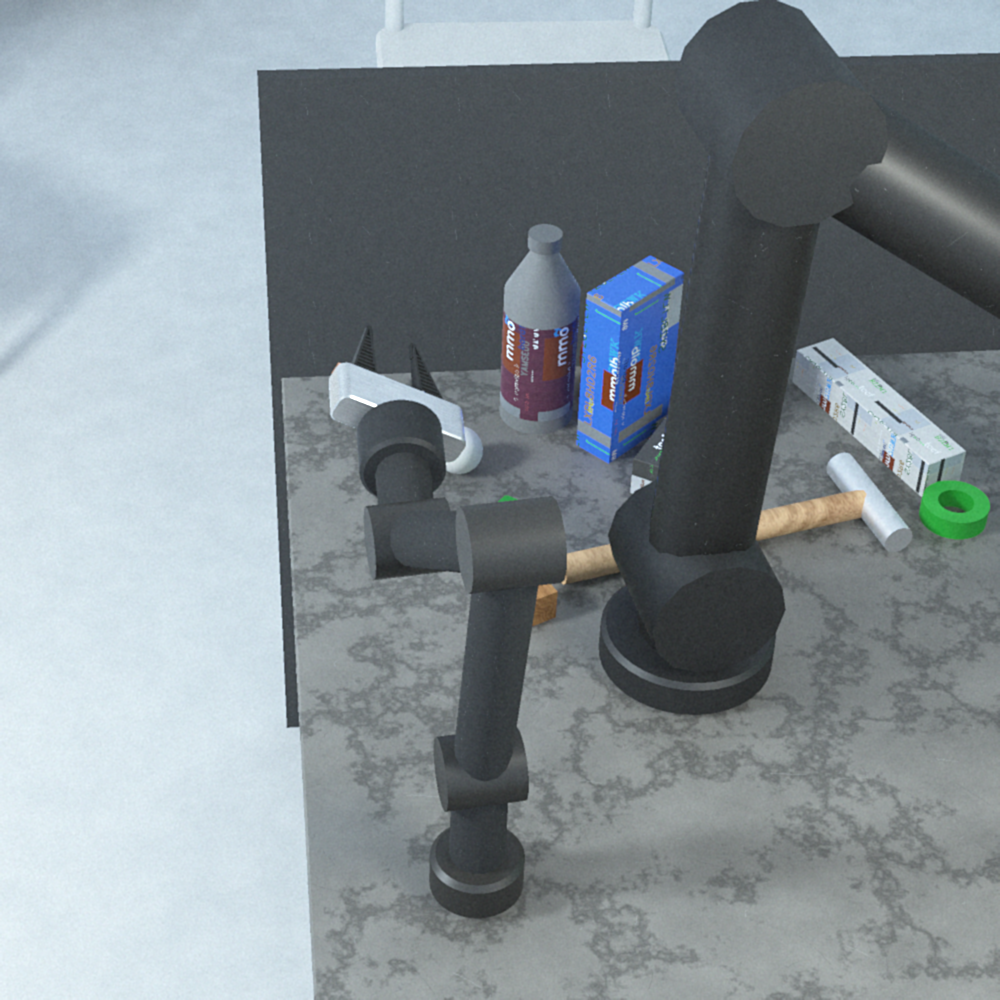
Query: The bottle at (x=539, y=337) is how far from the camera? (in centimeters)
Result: approx. 188cm
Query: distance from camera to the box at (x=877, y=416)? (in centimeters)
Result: approx. 192cm
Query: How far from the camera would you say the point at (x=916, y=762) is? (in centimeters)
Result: approx. 164cm
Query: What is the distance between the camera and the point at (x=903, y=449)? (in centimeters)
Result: approx. 190cm
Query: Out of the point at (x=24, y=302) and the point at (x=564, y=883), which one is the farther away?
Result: the point at (x=24, y=302)
